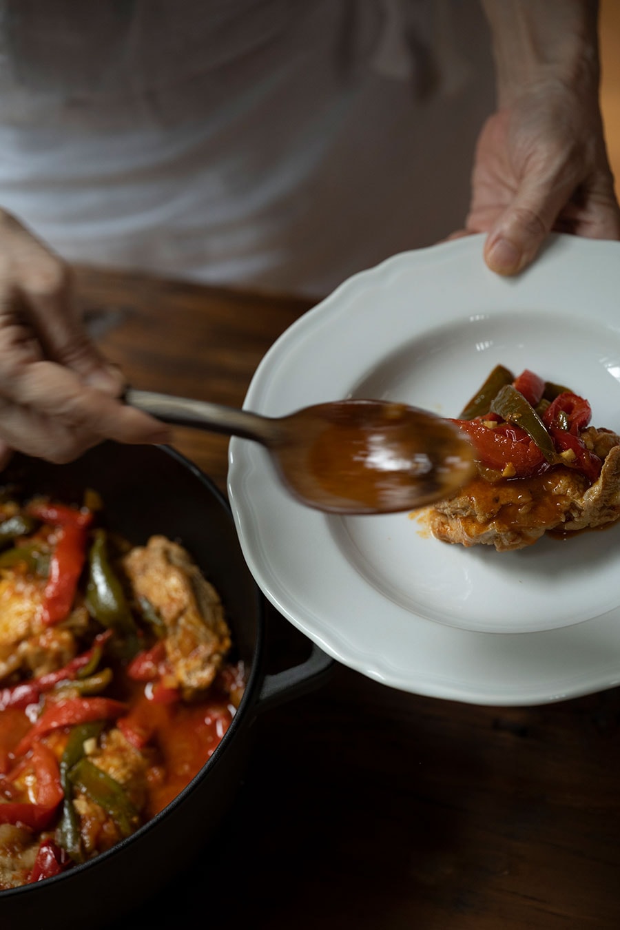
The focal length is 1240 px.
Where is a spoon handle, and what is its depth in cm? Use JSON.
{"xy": [204, 416], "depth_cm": 50.6}
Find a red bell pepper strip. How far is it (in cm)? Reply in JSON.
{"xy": [71, 716], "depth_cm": 58.7}
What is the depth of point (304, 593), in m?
0.545
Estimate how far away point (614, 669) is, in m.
0.505
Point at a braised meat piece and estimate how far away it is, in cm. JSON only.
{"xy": [180, 610], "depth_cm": 60.7}
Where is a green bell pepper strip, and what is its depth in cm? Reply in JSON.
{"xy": [69, 807], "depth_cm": 56.3}
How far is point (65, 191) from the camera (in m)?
0.785
